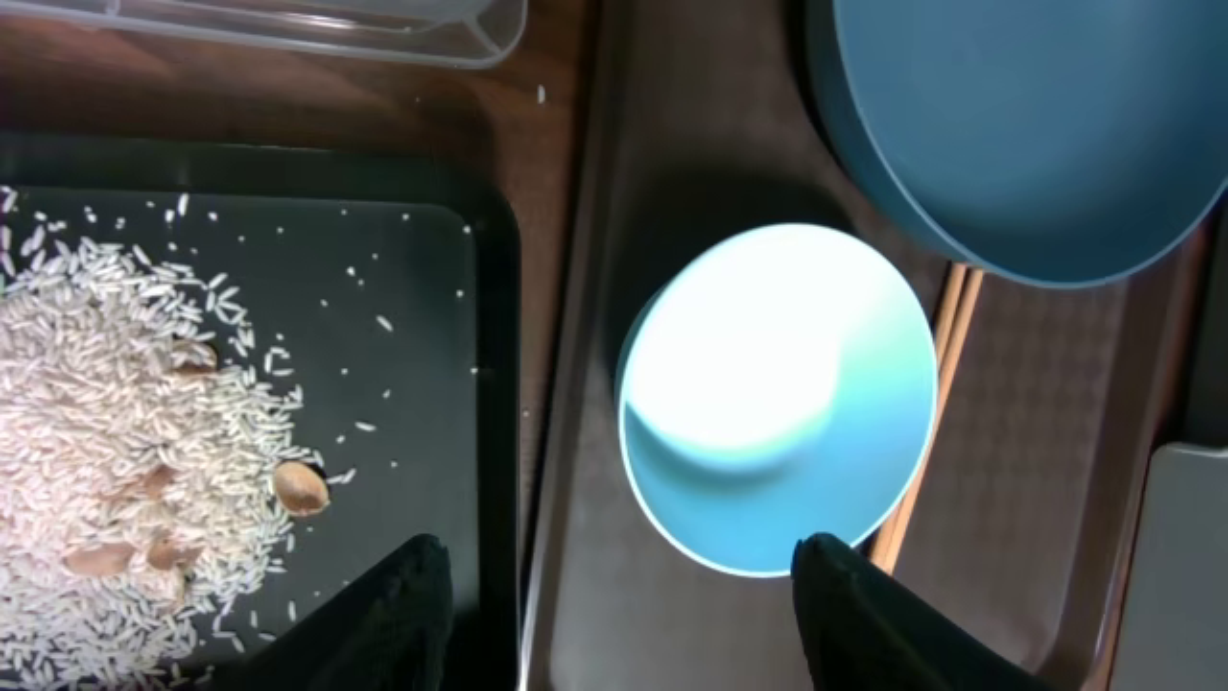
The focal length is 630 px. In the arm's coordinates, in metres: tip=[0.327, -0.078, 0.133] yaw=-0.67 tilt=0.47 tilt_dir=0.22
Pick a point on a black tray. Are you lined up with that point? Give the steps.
Black tray: at (271, 189)
Spot straight below the gripper: (513, 423)
Offset right in the picture ≈ -0.072 m
Offset up in the picture ≈ 0.073 m
Picture right, in the arm's axes = (cos(yaw), sin(yaw)) = (cos(-0.67), sin(-0.67)) = (0.784, -0.621)
Picture up, in the arm's axes = (-sin(yaw), cos(yaw)) = (0.621, 0.784)
Move = offset right × picture right + offset up × picture up = -0.072 × (0.784, -0.621) + 0.073 × (0.621, 0.784) = (-0.011, 0.102) m
Target = tip + move = (0.327, -0.078) + (-0.011, 0.102) = (0.316, 0.024) m
Distance to move = √((-0.011)² + 0.102²) = 0.103 m
Lined up (within 0.02 m)? 0.103 ≥ 0.02, so no
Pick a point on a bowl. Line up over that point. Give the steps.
Bowl: at (778, 363)
Spot straight below the gripper: (513, 423)
Offset right in the picture ≈ 0.110 m
Offset up in the picture ≈ 0.014 m
Picture right, in the arm's axes = (cos(yaw), sin(yaw)) = (cos(-0.67), sin(-0.67)) = (0.784, -0.621)
Picture up, in the arm's axes = (-sin(yaw), cos(yaw)) = (0.621, 0.784)
Move = offset right × picture right + offset up × picture up = 0.110 × (0.784, -0.621) + 0.014 × (0.621, 0.784) = (0.095, -0.057) m
Target = tip + move = (0.327, -0.078) + (0.095, -0.057) = (0.422, -0.135) m
Distance to move = √(0.095² + (-0.057)²) = 0.111 m
Lined up before the move (within 0.02 m)? 0.111 ≥ 0.02, so no
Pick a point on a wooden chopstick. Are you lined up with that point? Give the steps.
Wooden chopstick: at (962, 290)
Spot straight below the gripper: (513, 423)
Offset right in the picture ≈ 0.203 m
Offset up in the picture ≈ 0.043 m
Picture right, in the arm's axes = (cos(yaw), sin(yaw)) = (cos(-0.67), sin(-0.67)) = (0.784, -0.621)
Picture up, in the arm's axes = (-sin(yaw), cos(yaw)) = (0.621, 0.784)
Move = offset right × picture right + offset up × picture up = 0.203 × (0.784, -0.621) + 0.043 × (0.621, 0.784) = (0.186, -0.092) m
Target = tip + move = (0.327, -0.078) + (0.186, -0.092) = (0.513, -0.170) m
Distance to move = √(0.186² + (-0.092)²) = 0.208 m
Lined up (within 0.02 m)? 0.208 ≥ 0.02, so no
